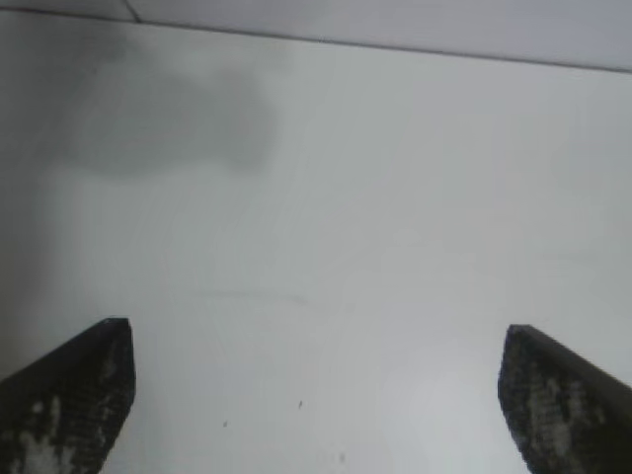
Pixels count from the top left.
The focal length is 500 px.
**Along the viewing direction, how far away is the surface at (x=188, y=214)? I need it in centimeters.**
Roughly 32.4cm from the viewpoint.

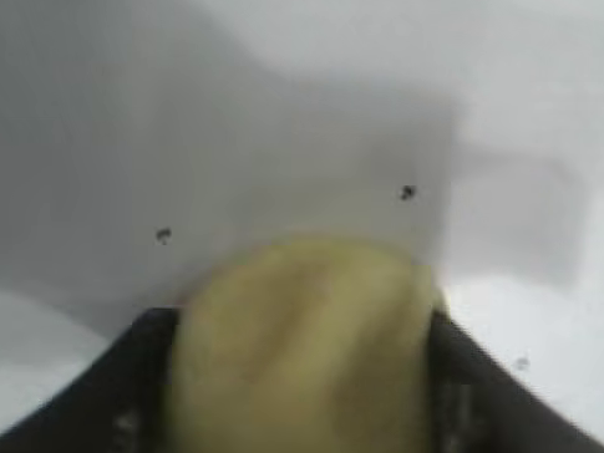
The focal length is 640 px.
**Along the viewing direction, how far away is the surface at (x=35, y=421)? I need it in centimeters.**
Roughly 8.0cm from the viewpoint.

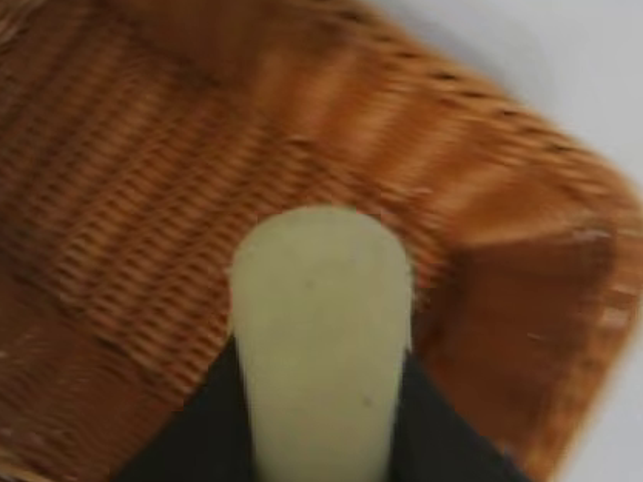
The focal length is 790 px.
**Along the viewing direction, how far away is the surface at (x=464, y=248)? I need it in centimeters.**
Roughly 30.9cm from the viewpoint.

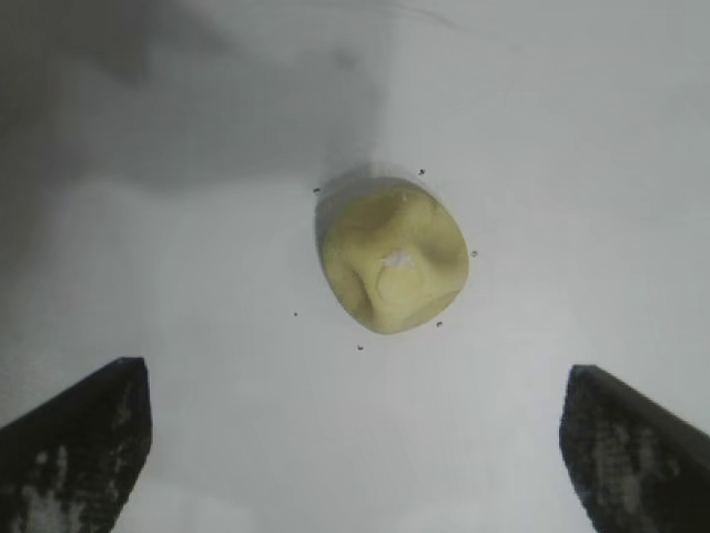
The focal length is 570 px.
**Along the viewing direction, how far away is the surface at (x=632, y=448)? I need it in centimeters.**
Roughly 9.6cm from the viewpoint.

